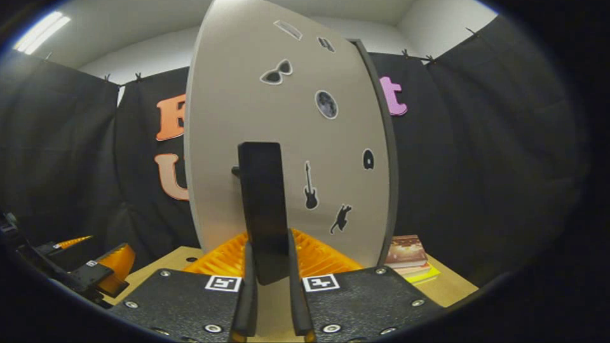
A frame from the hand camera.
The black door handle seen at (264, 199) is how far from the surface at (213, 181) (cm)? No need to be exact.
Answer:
Approx. 4 centimetres.
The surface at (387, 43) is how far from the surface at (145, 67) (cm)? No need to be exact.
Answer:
Approx. 223 centimetres.
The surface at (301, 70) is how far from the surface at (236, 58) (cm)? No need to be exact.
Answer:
Approx. 7 centimetres.
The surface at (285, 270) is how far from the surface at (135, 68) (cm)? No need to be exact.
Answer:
Approx. 206 centimetres.
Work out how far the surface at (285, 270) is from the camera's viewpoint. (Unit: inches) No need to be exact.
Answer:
Approx. 6 inches.
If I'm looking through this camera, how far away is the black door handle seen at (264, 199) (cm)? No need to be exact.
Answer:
Approx. 13 centimetres.
